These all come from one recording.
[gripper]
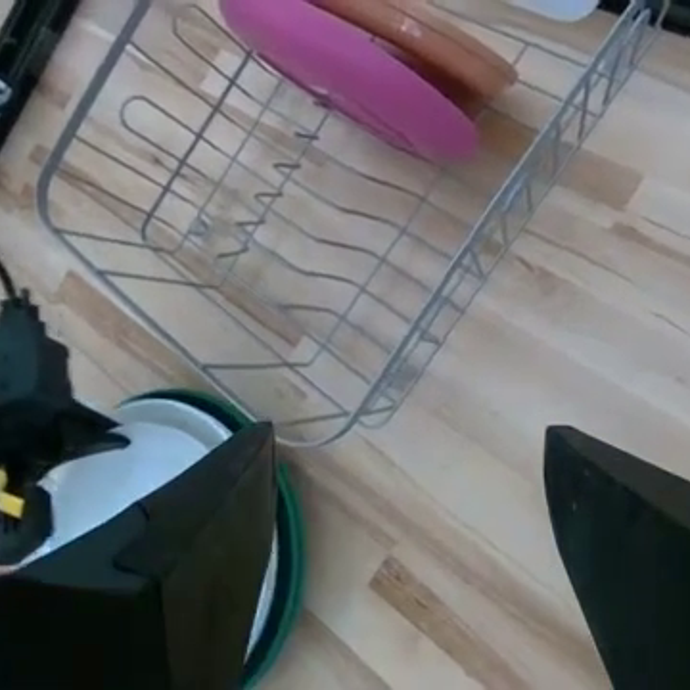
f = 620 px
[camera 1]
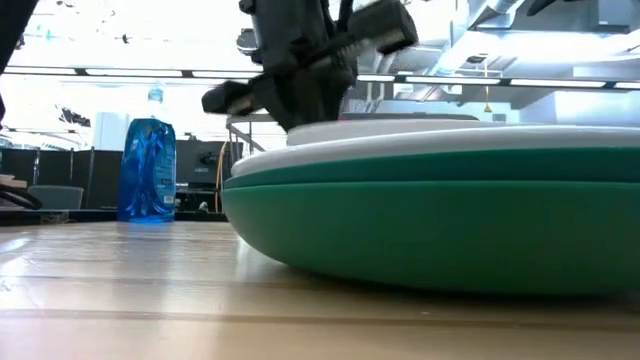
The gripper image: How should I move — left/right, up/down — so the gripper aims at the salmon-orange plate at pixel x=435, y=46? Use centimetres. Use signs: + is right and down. +3.4, -9.0
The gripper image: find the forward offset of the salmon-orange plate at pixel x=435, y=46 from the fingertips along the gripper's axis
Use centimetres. 28.4
